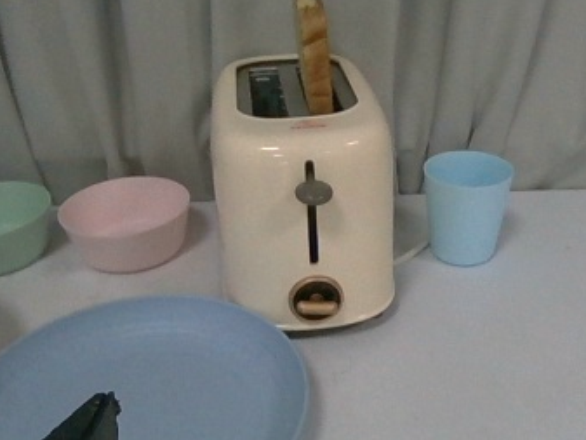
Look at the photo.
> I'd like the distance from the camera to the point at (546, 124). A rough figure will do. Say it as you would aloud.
sixty-eight centimetres
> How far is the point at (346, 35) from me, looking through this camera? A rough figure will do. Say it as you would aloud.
sixty-two centimetres
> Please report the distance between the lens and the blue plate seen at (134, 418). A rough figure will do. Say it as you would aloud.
forty-six centimetres
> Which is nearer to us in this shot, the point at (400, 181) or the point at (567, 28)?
the point at (567, 28)
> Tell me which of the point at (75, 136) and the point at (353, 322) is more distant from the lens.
the point at (75, 136)
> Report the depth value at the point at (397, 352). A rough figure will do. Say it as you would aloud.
fifty-one centimetres
